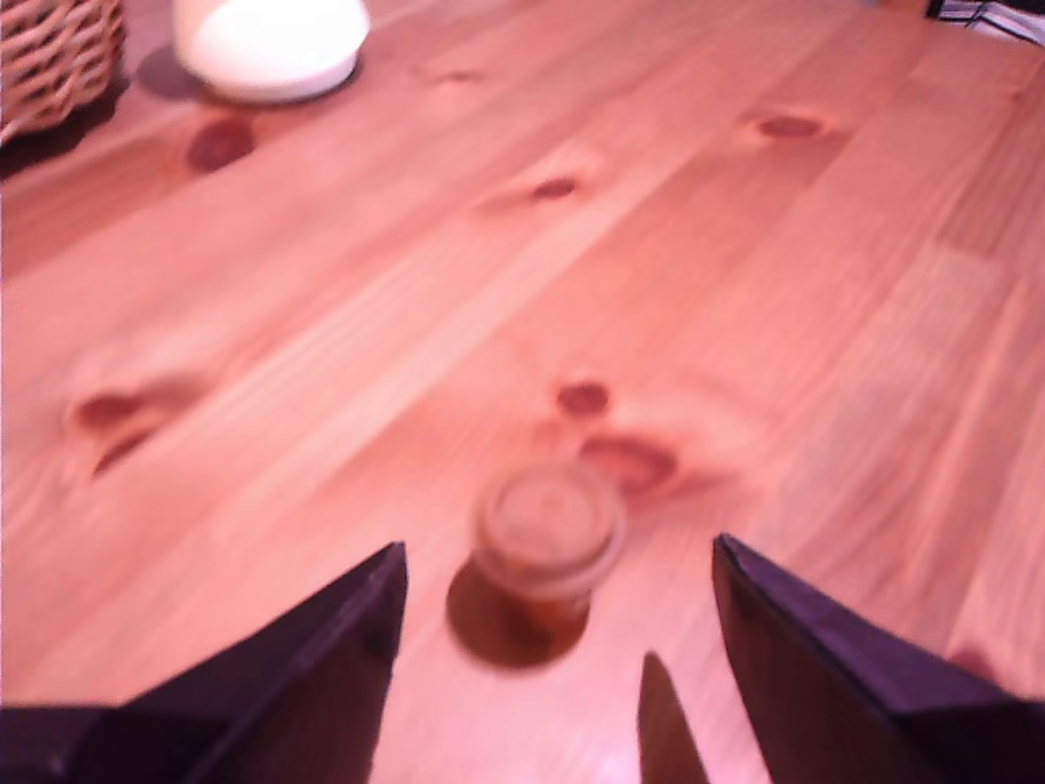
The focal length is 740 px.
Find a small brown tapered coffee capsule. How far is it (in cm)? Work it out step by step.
Position in the image: (549, 521)
Endpoints: (480, 497), (607, 572)
Size in pixels = √((607 − 480)² + (572 − 497)²) = 147 px
Actual size ≈ 2.9 cm
Distance = focal length × actual size / size in pixels = 740 × 2.9 / 147 = 14.6 cm
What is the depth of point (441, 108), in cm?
32.9
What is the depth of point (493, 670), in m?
0.16
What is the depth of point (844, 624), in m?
0.10
